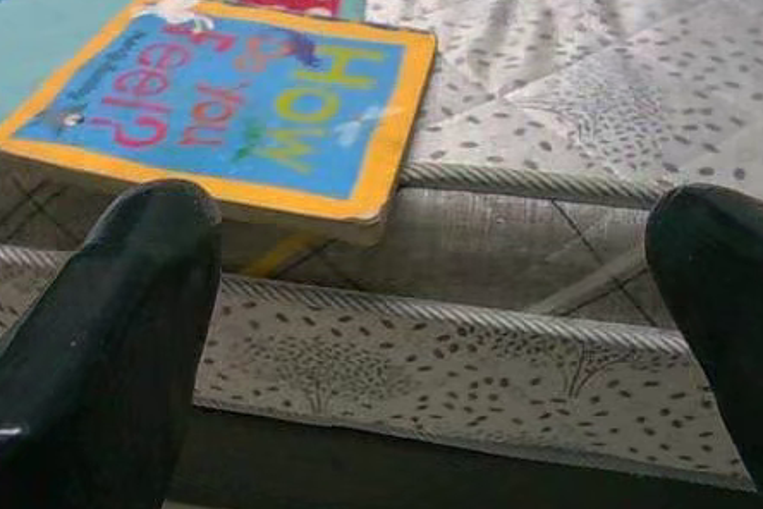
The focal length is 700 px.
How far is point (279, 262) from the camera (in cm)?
34.7
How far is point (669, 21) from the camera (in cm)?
44.6
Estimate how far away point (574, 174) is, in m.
0.339
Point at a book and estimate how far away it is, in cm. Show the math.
Position in the image: (277, 109)
Edge pixels: (55, 74), (406, 140)
Size in pixels = √((406 - 55)² + (140 - 74)²) = 357 px
Real size ≈ 18.8 cm
Distance = focal length · real size / size in pixels = 700 · 18.8 / 357 = 36.9 cm
